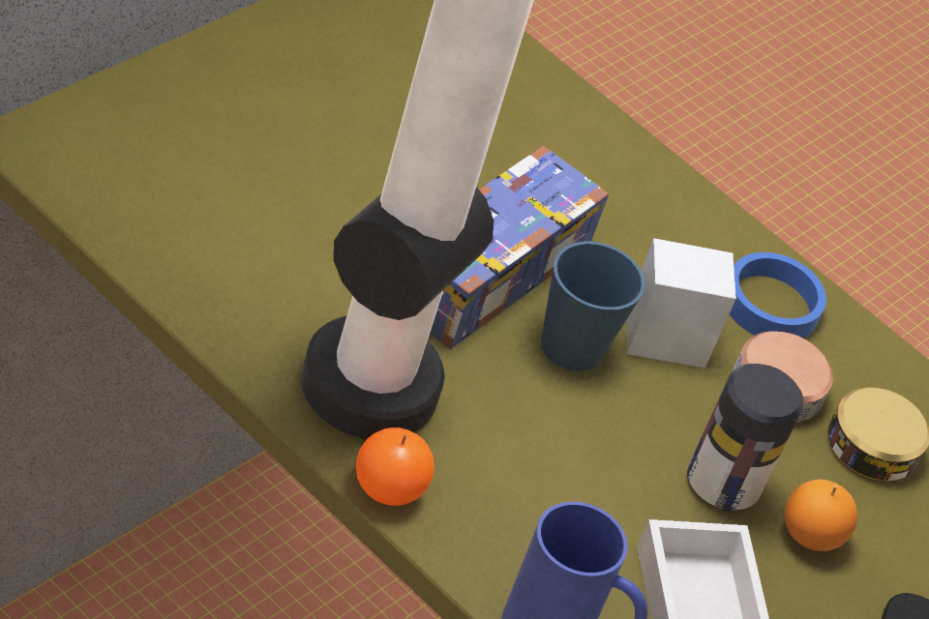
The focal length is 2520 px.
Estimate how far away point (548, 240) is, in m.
2.22
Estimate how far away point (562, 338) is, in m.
2.18
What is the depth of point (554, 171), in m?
2.27
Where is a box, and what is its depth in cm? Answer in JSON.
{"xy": [523, 243], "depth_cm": 219.9}
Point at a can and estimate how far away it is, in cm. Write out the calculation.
Pixel: (744, 436)
Opposite edges: (711, 504), (777, 368)
Size in the image = √((777 − 711)² + (504 − 368)²) = 151 px
True size ≈ 13.2 cm
Distance = focal length × true size ÷ size in the image = 2520 × 13.2 ÷ 151 = 220.3 cm
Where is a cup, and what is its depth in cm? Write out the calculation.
Pixel: (588, 303)
Opposite edges: (582, 370), (604, 244)
Size in the image = √((604 − 582)² + (370 − 244)²) = 128 px
True size ≈ 11.2 cm
Distance = focal length × true size ÷ size in the image = 2520 × 11.2 ÷ 128 = 220.5 cm
